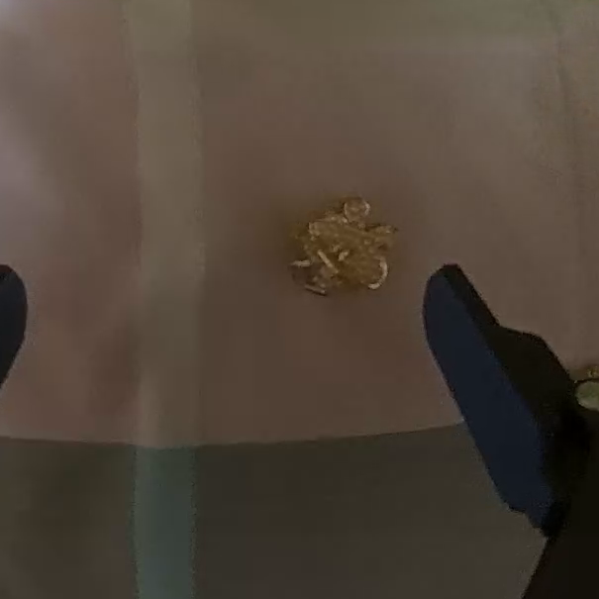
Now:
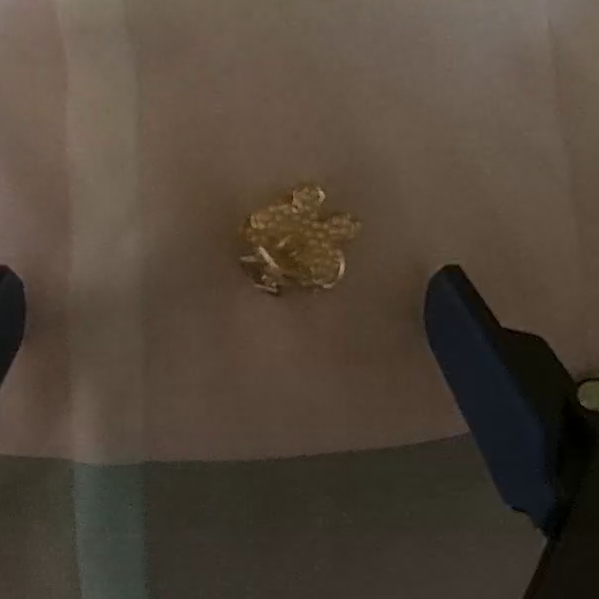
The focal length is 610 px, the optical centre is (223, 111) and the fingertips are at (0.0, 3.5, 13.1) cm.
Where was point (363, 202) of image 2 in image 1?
[398, 214]
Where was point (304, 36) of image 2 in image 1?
[349, 68]
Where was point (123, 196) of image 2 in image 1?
[187, 207]
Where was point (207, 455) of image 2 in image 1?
[258, 439]
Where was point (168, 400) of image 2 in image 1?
[224, 389]
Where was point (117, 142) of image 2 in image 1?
[183, 158]
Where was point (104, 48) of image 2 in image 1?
[171, 73]
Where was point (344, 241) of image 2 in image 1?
[386, 248]
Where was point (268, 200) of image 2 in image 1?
[322, 211]
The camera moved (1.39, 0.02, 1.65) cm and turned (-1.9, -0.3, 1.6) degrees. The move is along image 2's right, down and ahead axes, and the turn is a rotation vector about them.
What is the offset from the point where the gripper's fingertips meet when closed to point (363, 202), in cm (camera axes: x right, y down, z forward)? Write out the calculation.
In image 1: (398, 214)
Lens distortion: too large to triangulate
Depth ≈ 12.4 cm
Right of the camera = (x - centre x) × depth / focal length = (363 - 223) × 12.4 / 610 = 2.8 cm
Down from the camera = (y - centre y) × depth / focal length = (202 - 111) × 12.4 / 610 = 1.8 cm
From the fingertips = (right, down, depth) - fingertips = (2.8, 1.8, 12.4) - (0.0, 3.5, 13.1) = (2.8, -1.7, -0.7) cm
Between the fingers? maybe
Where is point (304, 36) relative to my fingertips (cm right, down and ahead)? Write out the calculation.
In image 1: (349, 68)
Lens distortion: small
Without the rotation = (349, 68) rotated by (1.9, 0.3, -1.6) degrees = (351, 44)
Disparity in x = 351 - 304 = 47 px
Pixels from centre = 351 - 223 = 128 px
Depth = (focal length × move right - pixels from centre × move ahead) / disparity = (610 × 1.39 - 128 × 1.65) / 47 = (847.9 - 211.2) / 47 = 636.7 / 47 = 13.5 cm
Right of the camera = (x - centre x) × depth / focal length = (304 - 223) × 13.5 / 610 = 1.8 cm
Down from the camera = (y - centre y) × depth / focal length = (36 - 111) × 13.5 / 610 = -1.7 cm
From the fingertips = (right, down, depth) - fingertips = (1.8, -1.7, 13.5) - (0.0, 3.5, 13.1) = (1.8, -5.2, 0.4) cm
Between the fingers? no
